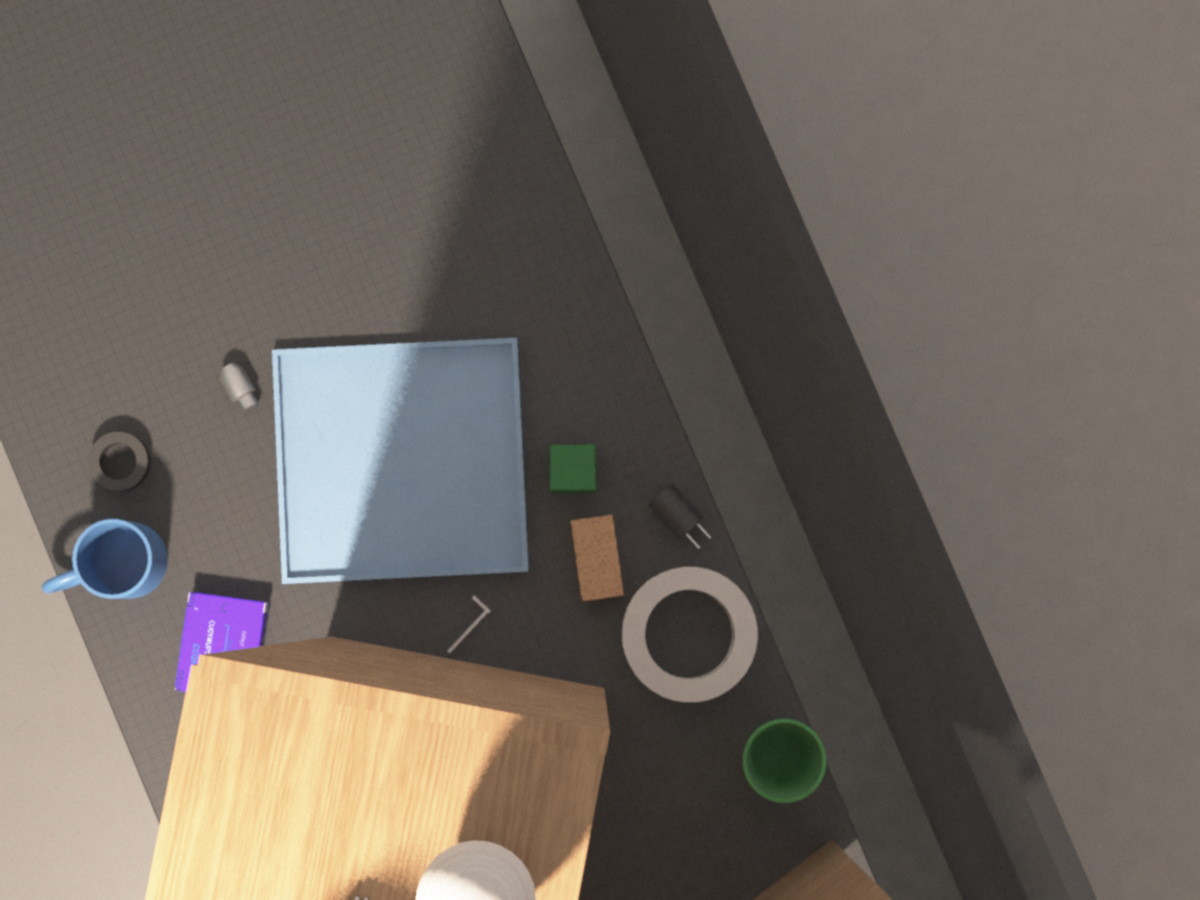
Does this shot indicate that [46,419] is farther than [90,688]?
No

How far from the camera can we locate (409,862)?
4.902ft

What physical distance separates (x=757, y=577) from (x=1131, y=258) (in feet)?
1.923

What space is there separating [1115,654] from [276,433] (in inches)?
49.15

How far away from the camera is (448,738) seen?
1498mm

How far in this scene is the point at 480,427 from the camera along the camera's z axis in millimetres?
2258

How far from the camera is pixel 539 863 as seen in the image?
1494mm

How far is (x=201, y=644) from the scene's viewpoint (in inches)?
87.56

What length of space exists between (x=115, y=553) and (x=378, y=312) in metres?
0.307

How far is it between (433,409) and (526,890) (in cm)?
86.6

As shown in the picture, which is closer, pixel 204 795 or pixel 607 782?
pixel 204 795

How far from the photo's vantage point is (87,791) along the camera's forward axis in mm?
3076

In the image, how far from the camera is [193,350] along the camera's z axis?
2.264 meters

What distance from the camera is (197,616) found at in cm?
222.5

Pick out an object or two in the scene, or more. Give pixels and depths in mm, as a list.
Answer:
- box (597, 558): 2234 mm

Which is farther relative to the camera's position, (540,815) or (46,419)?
(46,419)

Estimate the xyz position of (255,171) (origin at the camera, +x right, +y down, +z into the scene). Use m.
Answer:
(-0.299, -0.242, 2.273)

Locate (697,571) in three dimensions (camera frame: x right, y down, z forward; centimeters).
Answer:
(8.2, 10.2, 220.6)
